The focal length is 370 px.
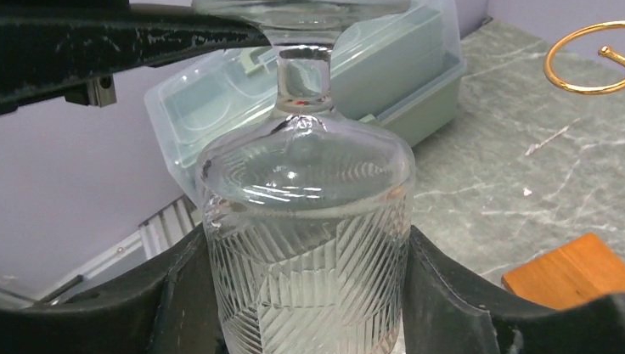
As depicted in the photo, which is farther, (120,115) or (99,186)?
(99,186)

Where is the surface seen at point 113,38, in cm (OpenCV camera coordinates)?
(-5.0, -3.5, 9.5)

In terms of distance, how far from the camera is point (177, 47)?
0.102 metres

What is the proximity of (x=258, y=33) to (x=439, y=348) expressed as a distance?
0.097 m

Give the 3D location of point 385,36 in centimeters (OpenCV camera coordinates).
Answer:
(9.0, -17.3, 45.3)

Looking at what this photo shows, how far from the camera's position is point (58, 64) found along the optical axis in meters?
0.093

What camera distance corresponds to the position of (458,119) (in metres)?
0.602

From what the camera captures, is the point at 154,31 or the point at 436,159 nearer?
the point at 154,31

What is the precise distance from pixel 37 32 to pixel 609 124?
2.145ft

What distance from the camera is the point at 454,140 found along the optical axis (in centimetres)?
57.9

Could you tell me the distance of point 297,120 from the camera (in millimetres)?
107

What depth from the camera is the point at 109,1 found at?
9.5cm

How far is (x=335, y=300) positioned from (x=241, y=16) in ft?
0.274

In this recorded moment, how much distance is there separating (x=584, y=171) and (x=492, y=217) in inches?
5.61

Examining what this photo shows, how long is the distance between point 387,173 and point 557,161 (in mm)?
518

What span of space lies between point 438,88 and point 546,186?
7.87 inches

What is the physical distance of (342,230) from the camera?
0.322 feet

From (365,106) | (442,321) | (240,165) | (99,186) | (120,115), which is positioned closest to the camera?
(442,321)

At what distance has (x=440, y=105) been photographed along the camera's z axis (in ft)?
1.781

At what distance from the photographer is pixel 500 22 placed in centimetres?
71.4

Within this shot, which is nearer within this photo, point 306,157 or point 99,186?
point 306,157

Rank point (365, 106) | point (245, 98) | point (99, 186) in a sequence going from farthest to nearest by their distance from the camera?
point (99, 186)
point (365, 106)
point (245, 98)

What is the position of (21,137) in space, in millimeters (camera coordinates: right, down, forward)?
(-379, -52, 497)
